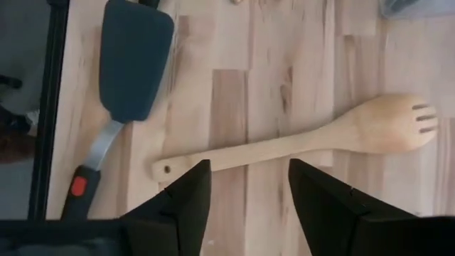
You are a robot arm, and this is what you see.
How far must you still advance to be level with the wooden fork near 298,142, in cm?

That'd be 12 cm.

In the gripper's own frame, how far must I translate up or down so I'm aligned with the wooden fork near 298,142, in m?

The gripper should go 0.04 m down.

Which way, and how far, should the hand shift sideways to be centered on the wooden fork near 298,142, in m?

My estimate is 0.06 m right.

